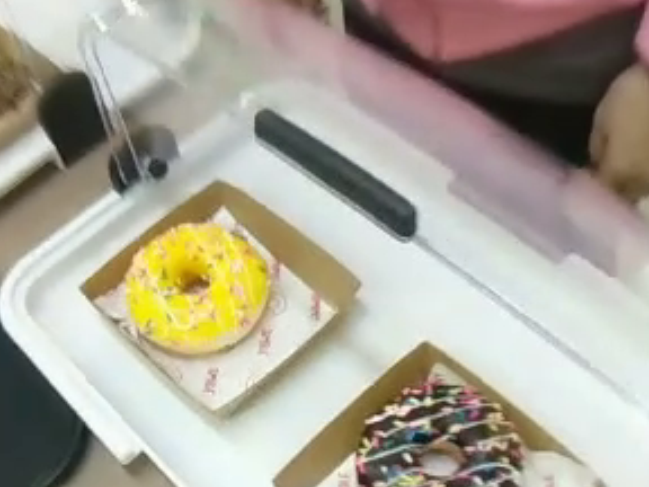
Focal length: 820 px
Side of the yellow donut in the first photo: left.
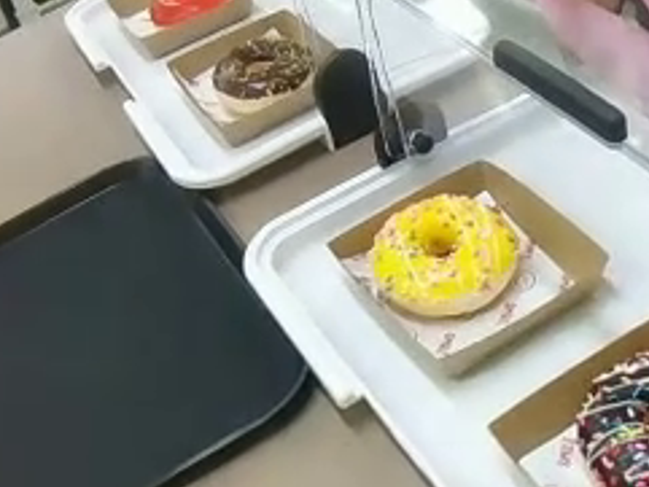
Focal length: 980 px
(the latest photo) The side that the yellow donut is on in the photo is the right.
